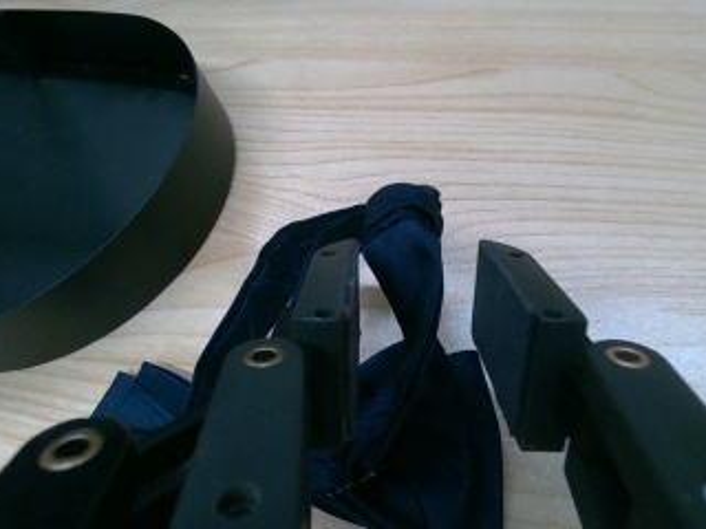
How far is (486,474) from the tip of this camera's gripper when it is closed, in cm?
4.6

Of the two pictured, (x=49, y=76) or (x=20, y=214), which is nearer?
(x=20, y=214)

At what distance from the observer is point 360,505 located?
107 mm

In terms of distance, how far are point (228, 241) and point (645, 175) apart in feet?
0.468

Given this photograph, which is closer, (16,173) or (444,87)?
(444,87)

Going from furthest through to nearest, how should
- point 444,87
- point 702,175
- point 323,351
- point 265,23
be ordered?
point 265,23 > point 444,87 > point 702,175 > point 323,351

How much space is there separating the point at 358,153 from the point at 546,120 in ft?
0.228

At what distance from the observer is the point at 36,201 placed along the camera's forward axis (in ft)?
0.681

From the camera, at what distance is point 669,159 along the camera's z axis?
0.490ft

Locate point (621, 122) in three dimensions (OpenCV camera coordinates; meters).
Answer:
(0.093, -0.049, 0.161)

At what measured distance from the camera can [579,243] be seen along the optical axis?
0.467ft

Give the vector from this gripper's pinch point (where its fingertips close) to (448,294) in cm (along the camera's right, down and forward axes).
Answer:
(1.4, 0.3, 3.3)

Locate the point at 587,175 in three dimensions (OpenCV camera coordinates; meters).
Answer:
(0.078, -0.029, 0.154)

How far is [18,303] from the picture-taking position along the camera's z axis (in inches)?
7.13

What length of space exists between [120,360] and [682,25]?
0.239m

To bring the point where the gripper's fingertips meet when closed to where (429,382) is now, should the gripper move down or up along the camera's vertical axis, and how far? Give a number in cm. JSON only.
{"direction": "down", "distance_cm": 1.9}

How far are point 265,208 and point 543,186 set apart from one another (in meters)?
0.098

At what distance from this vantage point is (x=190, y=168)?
16.2 centimetres

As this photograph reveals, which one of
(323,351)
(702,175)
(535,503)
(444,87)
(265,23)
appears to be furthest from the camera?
(265,23)

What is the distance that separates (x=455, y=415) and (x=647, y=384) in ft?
0.196

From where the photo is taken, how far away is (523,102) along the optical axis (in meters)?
0.176

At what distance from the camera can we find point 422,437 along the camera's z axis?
115mm

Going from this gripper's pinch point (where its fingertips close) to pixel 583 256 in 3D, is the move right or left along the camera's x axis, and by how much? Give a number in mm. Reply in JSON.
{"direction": "right", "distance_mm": 54}

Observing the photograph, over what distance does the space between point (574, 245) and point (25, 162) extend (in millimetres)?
234

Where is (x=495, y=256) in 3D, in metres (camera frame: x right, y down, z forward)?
(0.028, -0.002, 0.094)

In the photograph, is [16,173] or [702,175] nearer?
[702,175]

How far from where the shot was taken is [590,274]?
0.448ft
